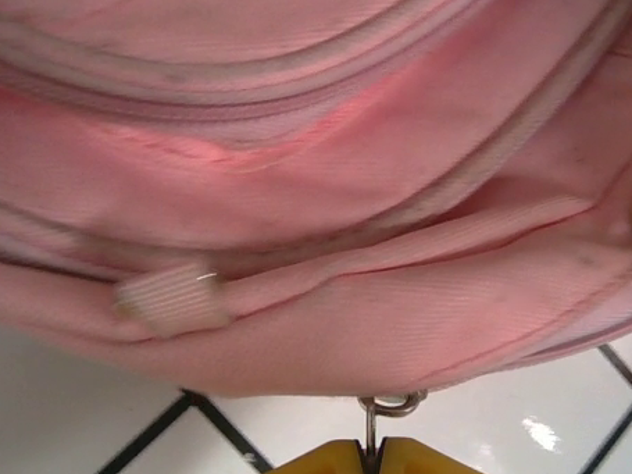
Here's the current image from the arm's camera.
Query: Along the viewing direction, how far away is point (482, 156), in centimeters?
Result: Somewhere near 11.1 cm.
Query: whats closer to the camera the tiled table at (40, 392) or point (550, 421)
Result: The tiled table at (40, 392) sits closer.
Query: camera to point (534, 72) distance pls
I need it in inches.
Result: Looks like 4.7 in.
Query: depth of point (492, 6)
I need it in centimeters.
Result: The camera is 12.2 cm from point (492, 6).
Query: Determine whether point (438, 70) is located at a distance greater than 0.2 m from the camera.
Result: Nope
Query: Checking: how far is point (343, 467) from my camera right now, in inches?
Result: The camera is 3.1 in from point (343, 467).
